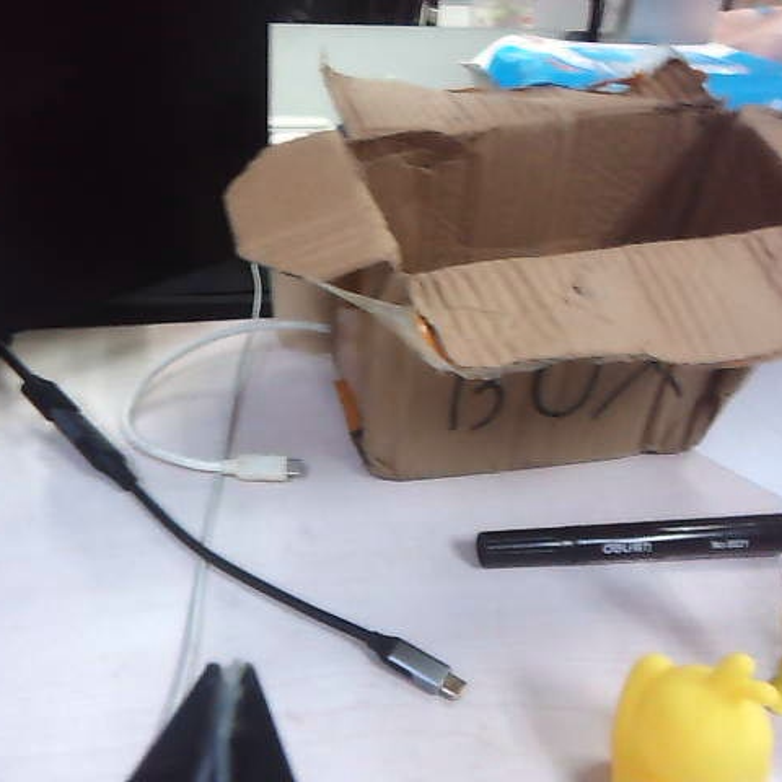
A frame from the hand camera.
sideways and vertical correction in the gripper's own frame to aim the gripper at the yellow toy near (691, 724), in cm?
right by 11.6 cm, down by 10.2 cm

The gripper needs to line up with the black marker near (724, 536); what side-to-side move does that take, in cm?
right by 18.7 cm

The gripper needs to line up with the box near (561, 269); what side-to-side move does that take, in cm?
right by 10.0 cm

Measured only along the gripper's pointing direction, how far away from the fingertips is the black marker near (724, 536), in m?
about 0.186 m

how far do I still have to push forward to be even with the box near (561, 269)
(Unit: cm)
about 19.3 cm

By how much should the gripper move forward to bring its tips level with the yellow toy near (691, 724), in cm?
about 7.3 cm

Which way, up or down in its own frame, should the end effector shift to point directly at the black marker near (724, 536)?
down

